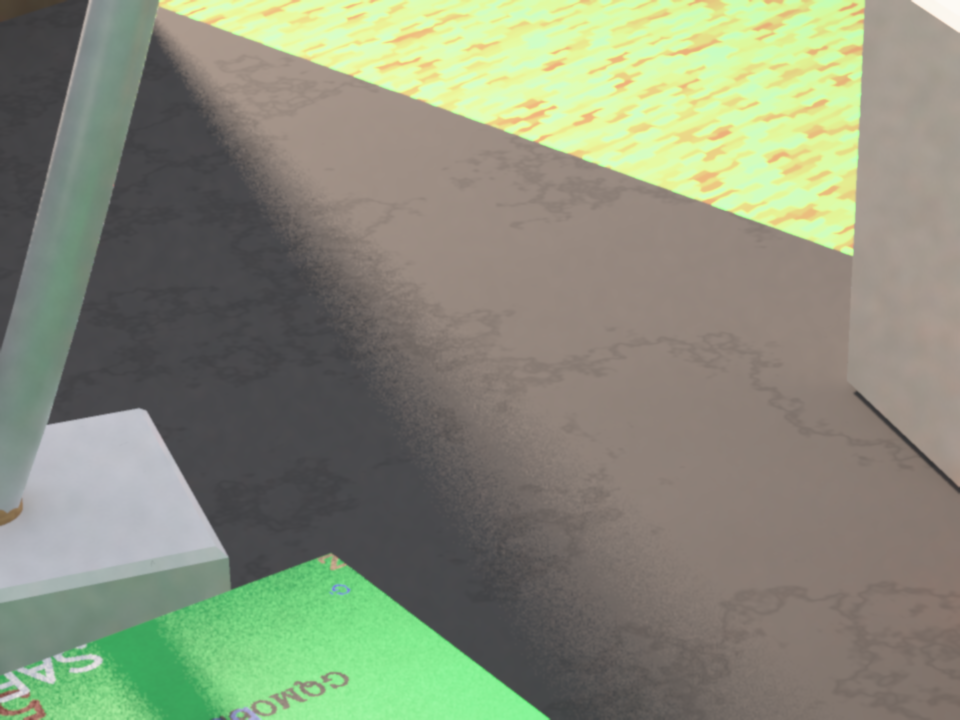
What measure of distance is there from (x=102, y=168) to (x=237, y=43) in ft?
1.196

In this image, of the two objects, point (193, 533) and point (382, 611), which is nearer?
point (382, 611)

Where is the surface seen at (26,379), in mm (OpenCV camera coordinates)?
(-89, 4, 557)

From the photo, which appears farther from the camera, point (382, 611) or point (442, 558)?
point (442, 558)

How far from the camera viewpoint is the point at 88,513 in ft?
1.904

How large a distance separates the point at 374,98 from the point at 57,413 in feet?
0.694

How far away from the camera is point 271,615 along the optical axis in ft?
1.710

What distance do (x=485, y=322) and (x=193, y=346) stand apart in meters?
0.074

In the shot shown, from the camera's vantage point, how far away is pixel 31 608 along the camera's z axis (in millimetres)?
557

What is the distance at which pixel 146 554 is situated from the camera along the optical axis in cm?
56.5

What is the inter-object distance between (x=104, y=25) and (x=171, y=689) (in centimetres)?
12.6

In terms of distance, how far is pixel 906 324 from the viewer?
2.119 ft

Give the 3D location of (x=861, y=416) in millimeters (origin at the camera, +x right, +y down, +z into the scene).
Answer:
(90, 13, 669)

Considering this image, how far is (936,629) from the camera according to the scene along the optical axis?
0.586 m

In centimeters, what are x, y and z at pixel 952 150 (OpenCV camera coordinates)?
(10.2, -4.5, 61.0)

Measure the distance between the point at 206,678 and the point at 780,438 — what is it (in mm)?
201

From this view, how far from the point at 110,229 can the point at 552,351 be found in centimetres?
14.2

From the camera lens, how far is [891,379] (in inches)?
25.92

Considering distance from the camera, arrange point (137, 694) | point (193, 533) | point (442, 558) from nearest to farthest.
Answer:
point (137, 694) → point (193, 533) → point (442, 558)

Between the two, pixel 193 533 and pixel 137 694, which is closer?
pixel 137 694

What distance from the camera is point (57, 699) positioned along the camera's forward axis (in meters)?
0.498

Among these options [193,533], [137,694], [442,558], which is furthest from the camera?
[442,558]

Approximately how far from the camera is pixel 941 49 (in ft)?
1.992
